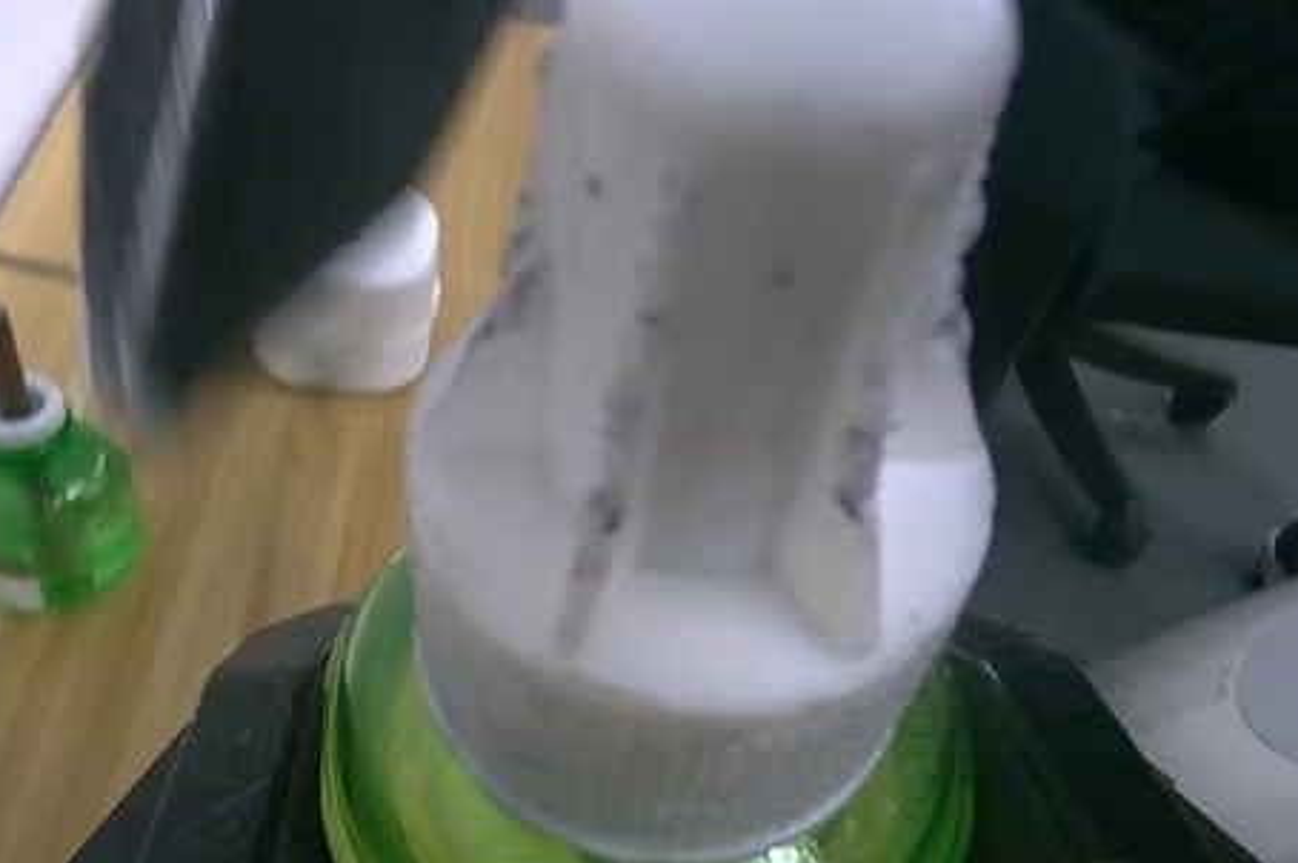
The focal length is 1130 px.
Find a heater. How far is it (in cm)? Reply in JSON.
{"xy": [353, 321], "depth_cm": 32.2}
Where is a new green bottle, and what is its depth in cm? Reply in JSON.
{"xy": [638, 861], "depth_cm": 6.1}
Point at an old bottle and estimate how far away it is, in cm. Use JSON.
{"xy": [41, 510], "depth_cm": 26.3}
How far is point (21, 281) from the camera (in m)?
0.370
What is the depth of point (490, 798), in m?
0.063
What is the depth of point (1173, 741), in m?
0.351
